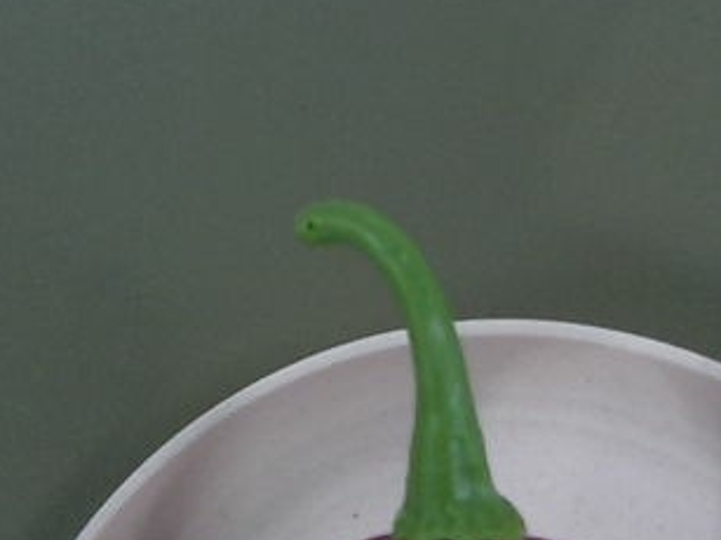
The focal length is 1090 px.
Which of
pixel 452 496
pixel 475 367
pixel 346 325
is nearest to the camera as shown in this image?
pixel 452 496

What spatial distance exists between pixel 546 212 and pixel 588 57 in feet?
0.12

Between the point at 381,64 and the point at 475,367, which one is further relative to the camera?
the point at 381,64

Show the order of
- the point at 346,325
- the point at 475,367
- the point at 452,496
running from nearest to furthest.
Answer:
the point at 452,496 → the point at 475,367 → the point at 346,325

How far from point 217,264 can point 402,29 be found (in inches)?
2.63

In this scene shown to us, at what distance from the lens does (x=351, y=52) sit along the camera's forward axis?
0.24 meters

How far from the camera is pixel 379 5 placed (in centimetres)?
24.3

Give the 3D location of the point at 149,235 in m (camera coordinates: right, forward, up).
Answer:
(-0.047, 0.246, 0.008)

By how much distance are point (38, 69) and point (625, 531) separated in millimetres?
165

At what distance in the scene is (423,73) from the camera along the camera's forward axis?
0.788 feet

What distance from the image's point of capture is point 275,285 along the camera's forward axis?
0.792ft

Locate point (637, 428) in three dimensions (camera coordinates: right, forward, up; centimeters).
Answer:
(5.5, 21.6, -3.1)

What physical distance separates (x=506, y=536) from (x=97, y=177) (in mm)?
150

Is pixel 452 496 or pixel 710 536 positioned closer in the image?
pixel 452 496

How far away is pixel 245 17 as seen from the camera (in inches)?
9.73

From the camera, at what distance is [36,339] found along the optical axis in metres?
0.25

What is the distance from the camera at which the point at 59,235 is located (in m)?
0.25

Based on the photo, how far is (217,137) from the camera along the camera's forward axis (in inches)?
9.69

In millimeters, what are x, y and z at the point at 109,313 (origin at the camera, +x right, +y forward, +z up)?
(-56, 246, -10)

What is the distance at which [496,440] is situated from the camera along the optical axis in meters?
0.22

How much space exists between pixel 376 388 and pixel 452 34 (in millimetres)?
81

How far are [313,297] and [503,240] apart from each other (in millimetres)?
43

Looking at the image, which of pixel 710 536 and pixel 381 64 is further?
pixel 381 64
